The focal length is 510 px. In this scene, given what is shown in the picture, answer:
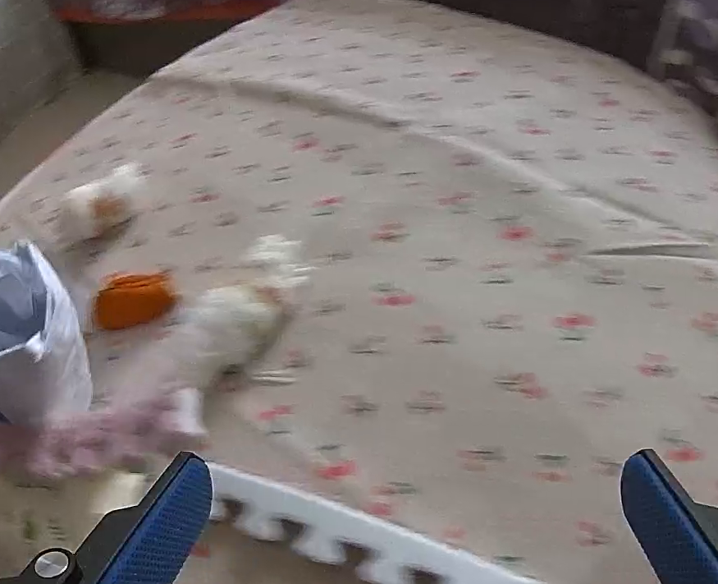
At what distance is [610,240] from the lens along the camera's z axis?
0.247 m

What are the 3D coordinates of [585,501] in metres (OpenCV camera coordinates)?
(0.090, 0.084, 0.176)

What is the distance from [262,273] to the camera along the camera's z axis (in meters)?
0.244

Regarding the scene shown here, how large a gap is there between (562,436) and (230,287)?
0.545 feet

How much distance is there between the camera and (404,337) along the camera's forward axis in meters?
0.237

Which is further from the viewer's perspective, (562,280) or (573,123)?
(573,123)

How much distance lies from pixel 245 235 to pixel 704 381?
260 mm

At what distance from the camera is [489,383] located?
216 mm

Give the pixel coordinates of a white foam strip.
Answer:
(379, 540)

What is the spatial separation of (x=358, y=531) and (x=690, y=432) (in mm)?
149

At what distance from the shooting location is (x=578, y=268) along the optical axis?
0.792 ft

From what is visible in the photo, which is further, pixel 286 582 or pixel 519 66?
pixel 519 66

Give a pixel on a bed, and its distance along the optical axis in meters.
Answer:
(501, 175), 0.282 meters

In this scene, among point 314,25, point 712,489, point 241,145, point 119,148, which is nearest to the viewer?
point 712,489

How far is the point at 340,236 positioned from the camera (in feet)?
0.919

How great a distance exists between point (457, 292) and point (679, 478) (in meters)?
0.137

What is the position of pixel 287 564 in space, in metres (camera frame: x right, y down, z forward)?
(-0.032, 0.111, 0.186)

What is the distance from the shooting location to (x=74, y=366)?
0.617 feet

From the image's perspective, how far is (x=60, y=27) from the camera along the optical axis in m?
1.046
